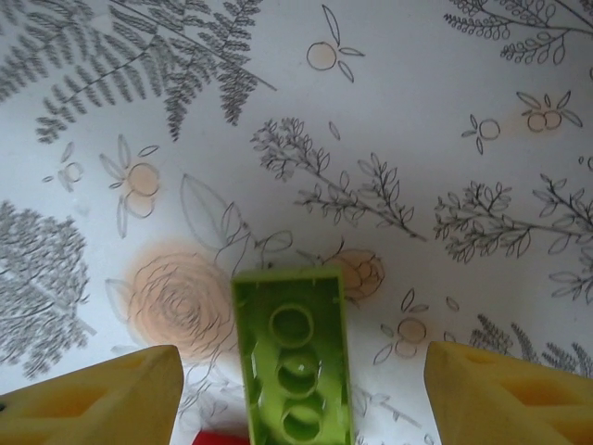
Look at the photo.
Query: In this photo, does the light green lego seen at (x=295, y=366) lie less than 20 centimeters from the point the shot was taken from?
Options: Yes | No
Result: Yes
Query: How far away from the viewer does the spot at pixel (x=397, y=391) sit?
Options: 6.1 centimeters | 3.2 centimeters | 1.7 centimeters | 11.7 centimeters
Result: 11.7 centimeters
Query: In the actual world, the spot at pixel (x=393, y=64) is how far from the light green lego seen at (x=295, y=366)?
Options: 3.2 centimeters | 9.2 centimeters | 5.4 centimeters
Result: 9.2 centimeters
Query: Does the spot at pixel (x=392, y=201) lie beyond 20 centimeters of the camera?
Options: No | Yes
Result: No
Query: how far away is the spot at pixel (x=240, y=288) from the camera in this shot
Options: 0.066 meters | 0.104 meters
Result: 0.104 meters
